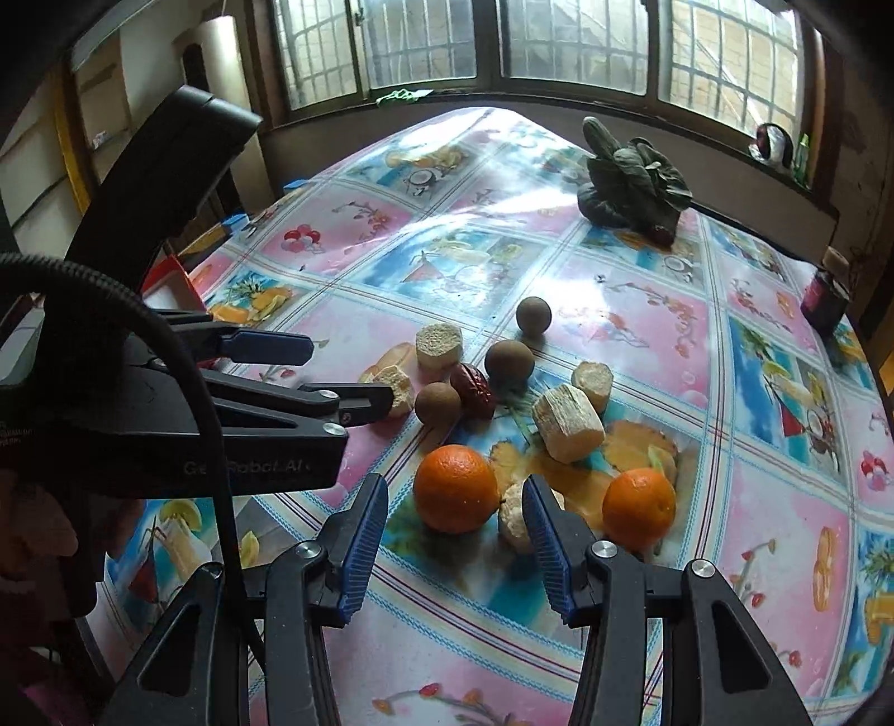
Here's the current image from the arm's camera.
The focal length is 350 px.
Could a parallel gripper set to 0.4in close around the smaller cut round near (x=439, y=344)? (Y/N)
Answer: N
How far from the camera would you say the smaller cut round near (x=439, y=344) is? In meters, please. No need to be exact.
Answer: 0.19m
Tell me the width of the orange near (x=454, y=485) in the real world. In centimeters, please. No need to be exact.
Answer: 3cm
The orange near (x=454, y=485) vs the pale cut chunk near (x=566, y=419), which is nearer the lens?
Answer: The orange
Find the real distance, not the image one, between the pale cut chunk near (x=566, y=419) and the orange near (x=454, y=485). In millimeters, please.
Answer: 57mm
